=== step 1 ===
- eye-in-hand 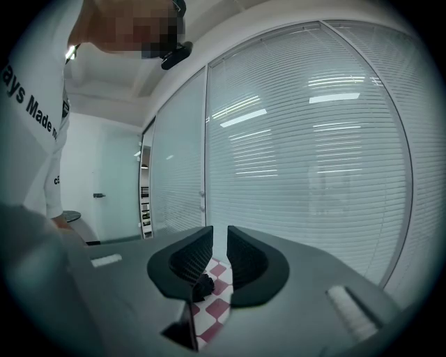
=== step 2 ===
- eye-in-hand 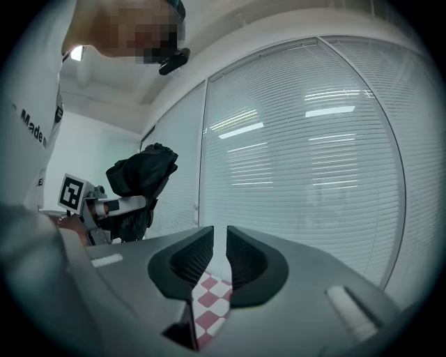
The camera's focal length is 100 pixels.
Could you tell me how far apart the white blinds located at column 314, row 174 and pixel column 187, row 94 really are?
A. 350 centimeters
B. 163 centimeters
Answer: B.
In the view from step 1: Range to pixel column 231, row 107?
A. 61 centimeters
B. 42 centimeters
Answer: A.
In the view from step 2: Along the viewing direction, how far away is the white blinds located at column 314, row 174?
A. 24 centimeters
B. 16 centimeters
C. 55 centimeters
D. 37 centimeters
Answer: D.
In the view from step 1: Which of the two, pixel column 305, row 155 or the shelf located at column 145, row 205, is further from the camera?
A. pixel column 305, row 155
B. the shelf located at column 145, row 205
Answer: B.
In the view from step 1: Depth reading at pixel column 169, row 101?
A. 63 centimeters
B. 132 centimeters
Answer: B.
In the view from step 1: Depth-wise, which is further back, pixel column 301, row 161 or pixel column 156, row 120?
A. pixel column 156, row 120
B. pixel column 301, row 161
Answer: A.
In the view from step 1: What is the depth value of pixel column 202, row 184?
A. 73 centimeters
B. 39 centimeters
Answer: A.
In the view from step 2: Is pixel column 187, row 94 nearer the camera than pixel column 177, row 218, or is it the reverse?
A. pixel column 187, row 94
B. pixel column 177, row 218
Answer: B.
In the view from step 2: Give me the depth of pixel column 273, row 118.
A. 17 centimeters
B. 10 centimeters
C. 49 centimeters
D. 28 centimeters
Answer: C.
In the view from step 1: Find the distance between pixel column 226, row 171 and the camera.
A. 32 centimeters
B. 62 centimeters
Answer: B.
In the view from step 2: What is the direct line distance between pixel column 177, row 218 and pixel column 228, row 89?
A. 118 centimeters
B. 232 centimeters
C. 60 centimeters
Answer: A.
